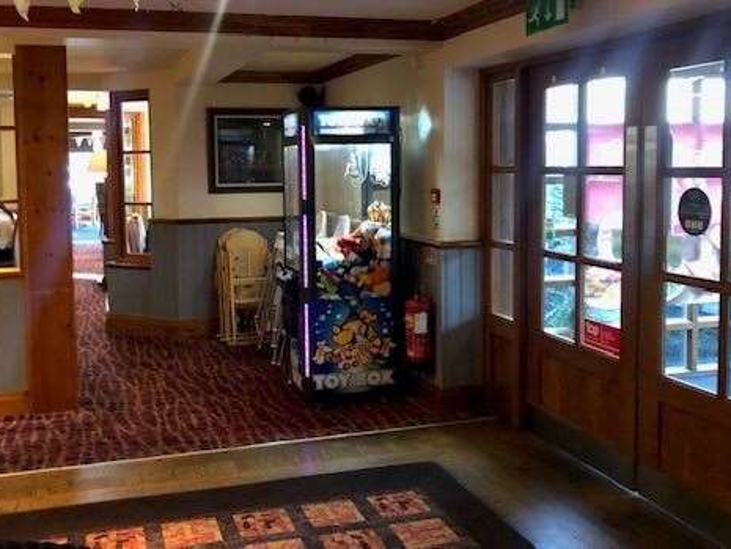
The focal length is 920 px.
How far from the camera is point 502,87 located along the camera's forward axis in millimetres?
5298

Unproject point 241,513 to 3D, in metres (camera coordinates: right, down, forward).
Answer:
(-0.54, 1.04, 3.98)

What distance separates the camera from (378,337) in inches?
229

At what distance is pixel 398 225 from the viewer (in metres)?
5.76

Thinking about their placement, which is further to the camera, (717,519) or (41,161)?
(41,161)

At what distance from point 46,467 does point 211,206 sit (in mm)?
3773

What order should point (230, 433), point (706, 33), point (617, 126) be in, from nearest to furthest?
1. point (706, 33)
2. point (617, 126)
3. point (230, 433)

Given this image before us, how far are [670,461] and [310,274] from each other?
2.46 meters

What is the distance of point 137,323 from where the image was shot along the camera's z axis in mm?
8015

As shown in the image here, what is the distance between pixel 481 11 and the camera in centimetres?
480

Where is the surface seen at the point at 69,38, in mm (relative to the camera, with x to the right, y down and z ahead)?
(-1597, -1275, 4888)

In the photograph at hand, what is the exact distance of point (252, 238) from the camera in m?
7.84

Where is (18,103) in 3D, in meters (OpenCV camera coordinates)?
(-1.98, -0.98, 5.14)

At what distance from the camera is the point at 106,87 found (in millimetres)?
7962

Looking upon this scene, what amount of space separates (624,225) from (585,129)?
2.00 feet

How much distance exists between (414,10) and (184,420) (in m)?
2.66

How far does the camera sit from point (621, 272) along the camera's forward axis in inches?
168

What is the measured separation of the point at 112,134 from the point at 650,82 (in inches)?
212

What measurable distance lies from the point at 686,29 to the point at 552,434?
7.29 feet

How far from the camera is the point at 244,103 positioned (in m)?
7.96

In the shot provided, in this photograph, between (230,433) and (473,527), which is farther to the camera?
(230,433)

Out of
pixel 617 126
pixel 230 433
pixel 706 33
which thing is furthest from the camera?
pixel 230 433

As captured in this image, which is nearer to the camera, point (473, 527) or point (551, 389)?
point (473, 527)
